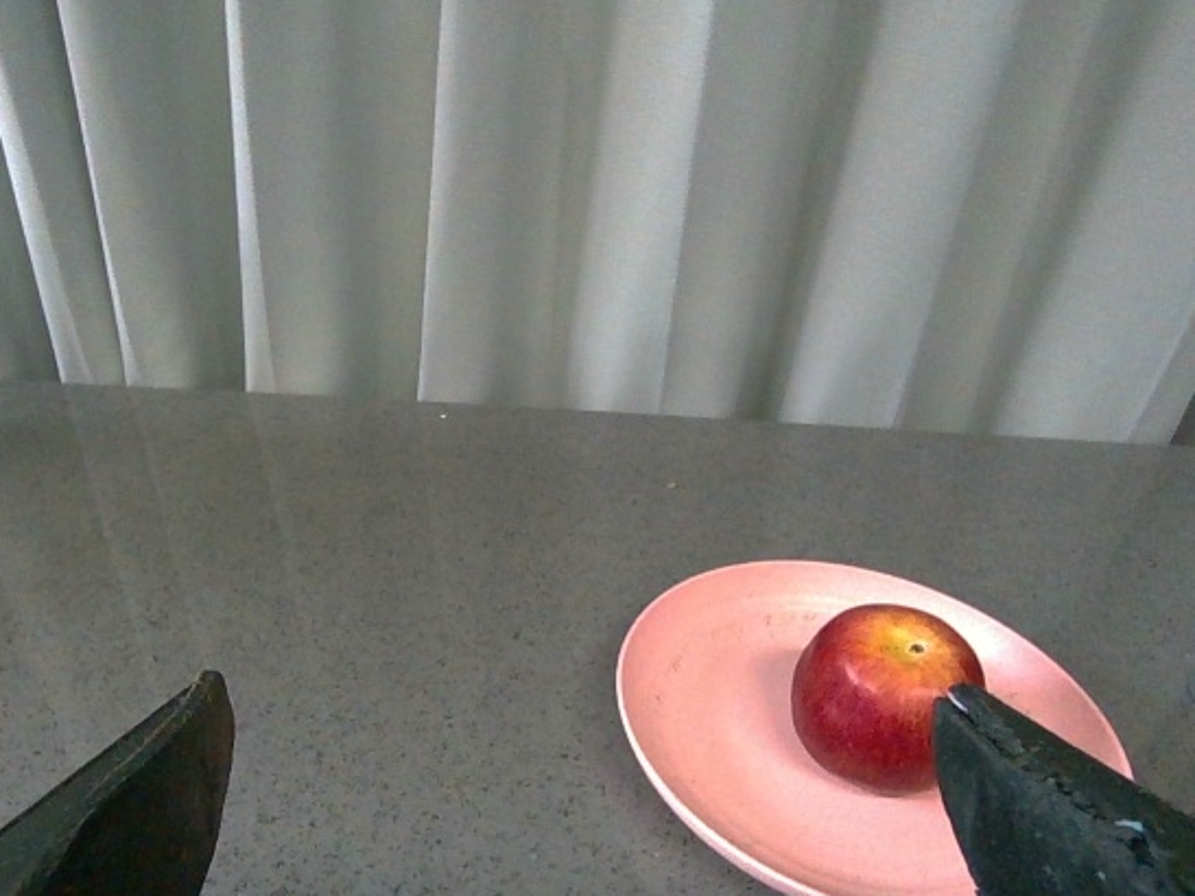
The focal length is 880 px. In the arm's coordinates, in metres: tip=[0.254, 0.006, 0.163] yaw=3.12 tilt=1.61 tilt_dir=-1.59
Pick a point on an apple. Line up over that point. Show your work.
Apple: at (879, 693)
Spot straight below the gripper: below the image
Gap right in the image ≈ 0.155 m
Gap up in the image ≈ 0.203 m
Image right, in the arm's axes = (cos(yaw), sin(yaw)) = (cos(3.12), sin(3.12)) = (-1.000, 0.022)
Image up, in the arm's axes = (-sin(yaw), cos(yaw)) = (-0.022, -1.000)
Move = gap right × image right + gap up × image up = 0.155 × (-1.000, 0.022) + 0.203 × (-0.022, -1.000) = (-0.159, -0.200) m
Goal = tip + move = (0.254, 0.006) + (-0.159, -0.200) = (0.095, -0.194) m
Length of the move = √((-0.159)² + (-0.200)²) = 0.256 m
Lined up to begin with (within 0.02 m)? 0.256 ≥ 0.02, so no
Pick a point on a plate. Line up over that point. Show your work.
Plate: at (715, 713)
Spot straight below the gripper: below the image
Gap right in the image ≈ 0.106 m
Gap up in the image ≈ 0.253 m
Image right, in the arm's axes = (cos(yaw), sin(yaw)) = (cos(3.12), sin(3.12)) = (-1.000, 0.022)
Image up, in the arm's axes = (-sin(yaw), cos(yaw)) = (-0.022, -1.000)
Move = gap right × image right + gap up × image up = 0.106 × (-1.000, 0.022) + 0.253 × (-0.022, -1.000) = (-0.112, -0.251) m
Goal = tip + move = (0.254, 0.006) + (-0.112, -0.251) = (0.142, -0.245) m
Length of the move = √((-0.112)² + (-0.251)²) = 0.275 m
Lined up to begin with (within 0.02 m)? 0.275 ≥ 0.02, so no
